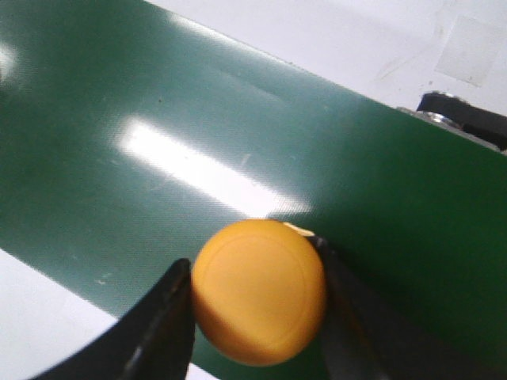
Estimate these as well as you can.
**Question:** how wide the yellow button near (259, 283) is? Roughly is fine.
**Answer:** 0.03 m.

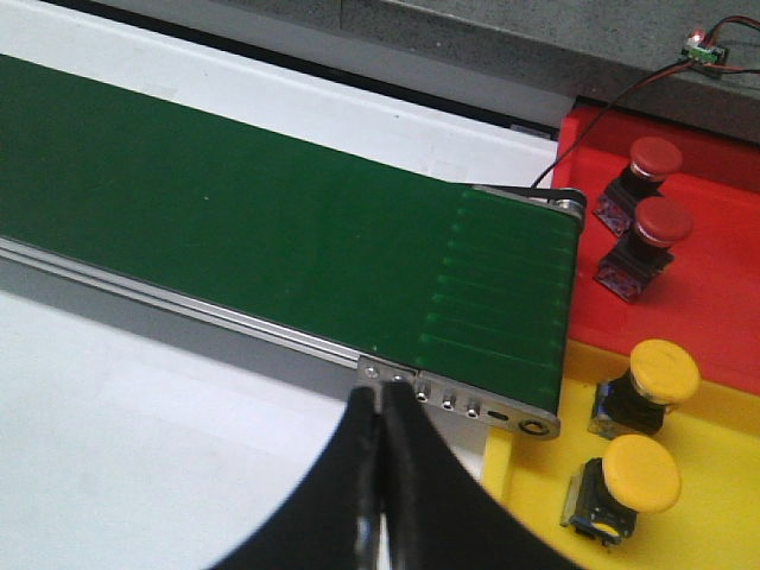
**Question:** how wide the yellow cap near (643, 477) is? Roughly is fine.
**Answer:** 0.04 m.

